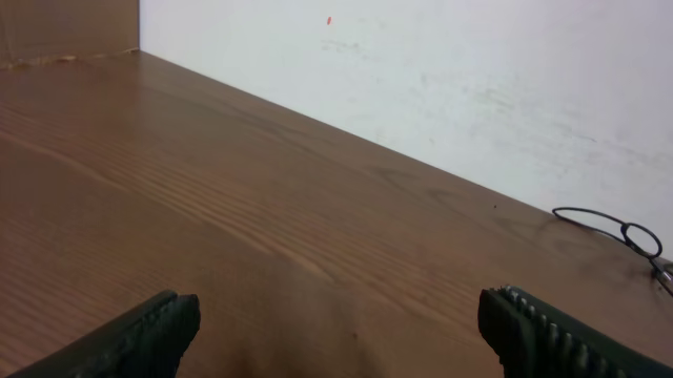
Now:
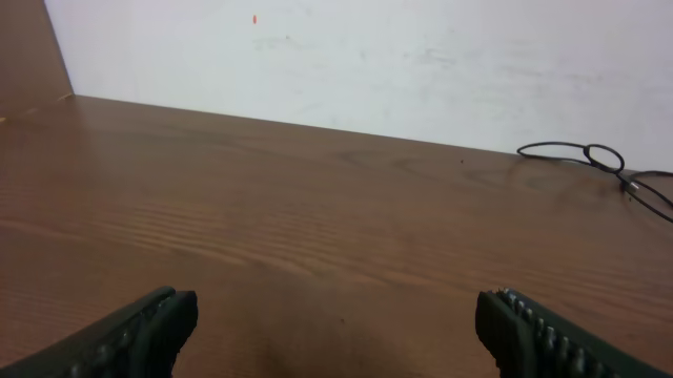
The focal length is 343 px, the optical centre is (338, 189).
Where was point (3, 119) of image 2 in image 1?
[73, 57]
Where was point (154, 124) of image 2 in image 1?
[207, 96]
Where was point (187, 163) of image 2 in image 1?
[232, 141]
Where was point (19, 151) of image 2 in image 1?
[81, 92]
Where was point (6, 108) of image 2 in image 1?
[79, 49]
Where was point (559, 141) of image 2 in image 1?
[599, 211]
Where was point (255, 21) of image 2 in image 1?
[328, 22]
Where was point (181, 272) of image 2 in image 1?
[209, 246]
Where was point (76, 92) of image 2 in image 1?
[141, 49]
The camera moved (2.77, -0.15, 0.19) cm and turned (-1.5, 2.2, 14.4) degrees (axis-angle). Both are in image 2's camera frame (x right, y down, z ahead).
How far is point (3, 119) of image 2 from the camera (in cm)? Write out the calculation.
In image 1: (73, 57)
Lens distortion: small
Without the rotation = (73, 57) rotated by (1.5, -2.2, -14.4) degrees = (22, 117)
Parallax in x = 22 - 3 = 19 px
Pixels from centre = 22 - 338 = -316 px
Depth = (focal length · move right - pixels from centre · move ahead) / parallax = (343 · 2.77 - (-316) · 0.19) / 19 = (950.11 - (-60.04)) / 19 = 1010.15 / 19 = 53.2 cm
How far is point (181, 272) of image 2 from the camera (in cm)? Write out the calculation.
In image 1: (209, 246)
Lens distortion: small
Without the rotation = (209, 246) rotated by (1.5, -2.2, -14.4) degrees = (212, 270)
Parallax in x = 212 - 181 = 31 px
Pixels from centre = 212 - 338 = -126 px
Depth = (focal length · move right - pixels from centre · move ahead) / parallax = (343 · 2.77 - (-126) · 0.19) / 31 = (950.11 - (-23.94)) / 31 = 974.05 / 31 = 31.4 cm
